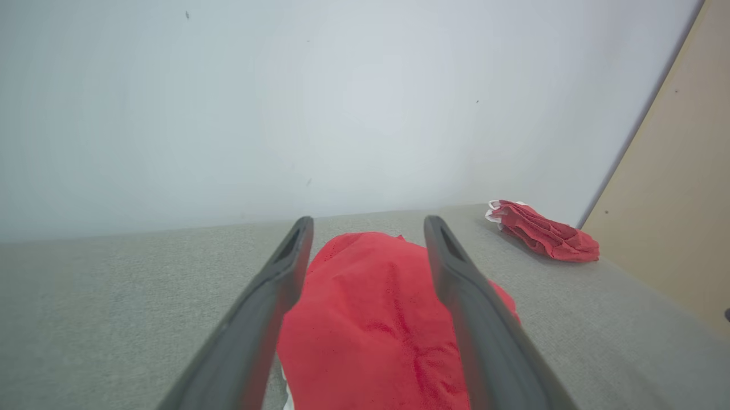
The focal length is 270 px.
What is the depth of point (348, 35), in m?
0.456
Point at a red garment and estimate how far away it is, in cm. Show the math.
Position in the image: (559, 241)
Opposite edges: (492, 210), (597, 259)
Size in the image = sqrt((597 - 492)^2 + (259 - 210)^2) = 116 px
True size: about 18.0 cm
Distance from the camera = focal length * true size / size in the image = 270 * 18.0 / 116 = 41.9 cm
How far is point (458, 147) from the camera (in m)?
0.689
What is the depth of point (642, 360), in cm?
27.9
